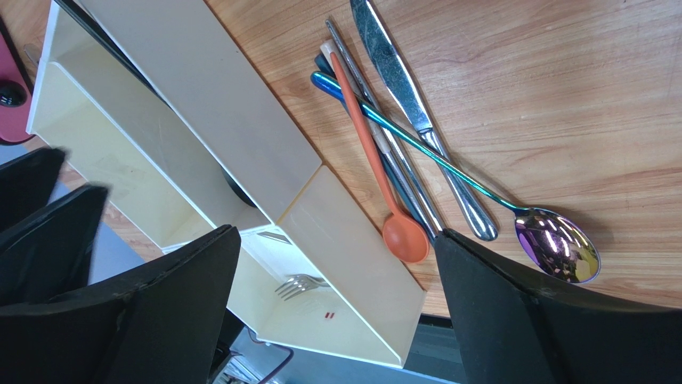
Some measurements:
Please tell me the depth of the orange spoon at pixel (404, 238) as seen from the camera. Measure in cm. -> About 27.5 cm
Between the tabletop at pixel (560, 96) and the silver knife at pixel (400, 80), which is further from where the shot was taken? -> The silver knife
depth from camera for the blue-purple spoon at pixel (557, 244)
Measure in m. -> About 0.203 m
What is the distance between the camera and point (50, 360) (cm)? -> About 5.7 cm
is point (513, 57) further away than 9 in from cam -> No
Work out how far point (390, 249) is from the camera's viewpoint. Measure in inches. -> About 11.4 in
